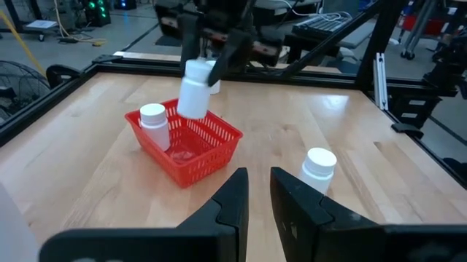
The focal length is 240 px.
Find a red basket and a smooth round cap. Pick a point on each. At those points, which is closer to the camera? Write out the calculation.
Red basket: at (205, 138), depth ≈ 40.5 cm
Smooth round cap: at (198, 68), depth ≈ 28.6 cm
Depths: 28.6 < 40.5
Closer: smooth round cap
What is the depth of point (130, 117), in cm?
35.7
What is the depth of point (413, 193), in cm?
34.8
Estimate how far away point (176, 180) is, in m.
0.321
